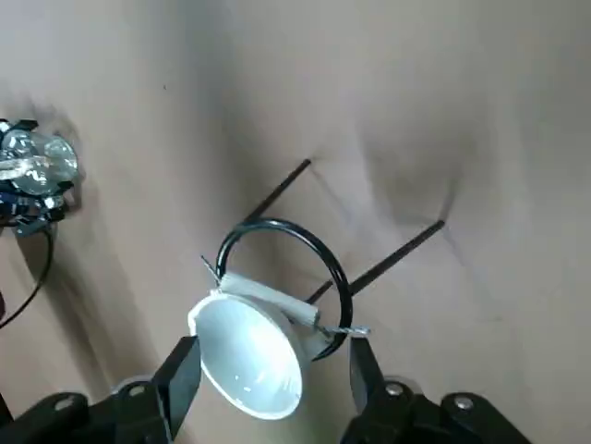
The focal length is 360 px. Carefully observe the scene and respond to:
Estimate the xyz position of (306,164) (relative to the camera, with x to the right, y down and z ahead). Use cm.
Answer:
(0.8, -4.8, 29.3)

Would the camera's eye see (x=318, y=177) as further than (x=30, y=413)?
Yes

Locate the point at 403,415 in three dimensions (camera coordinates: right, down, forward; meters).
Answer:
(0.027, 0.049, 0.091)

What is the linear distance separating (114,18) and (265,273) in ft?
0.936

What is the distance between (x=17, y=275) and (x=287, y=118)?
62.0cm

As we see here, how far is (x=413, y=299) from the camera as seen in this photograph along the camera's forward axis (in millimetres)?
286

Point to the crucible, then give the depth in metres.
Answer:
(247,359), 0.180 metres

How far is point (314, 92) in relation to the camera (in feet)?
0.891

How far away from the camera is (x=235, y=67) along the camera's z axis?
296 millimetres

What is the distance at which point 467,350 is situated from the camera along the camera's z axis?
0.277m

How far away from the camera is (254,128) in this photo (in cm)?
30.6

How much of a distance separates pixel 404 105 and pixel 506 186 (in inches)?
3.35

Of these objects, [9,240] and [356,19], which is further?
[9,240]

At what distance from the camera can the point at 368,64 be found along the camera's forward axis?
247 millimetres

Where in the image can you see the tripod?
[337, 269]

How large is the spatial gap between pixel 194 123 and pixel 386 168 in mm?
185

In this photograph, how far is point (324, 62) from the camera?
26.1cm

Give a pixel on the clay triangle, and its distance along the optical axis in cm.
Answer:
(269,294), 18.0 cm

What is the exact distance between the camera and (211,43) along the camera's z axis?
0.986 feet
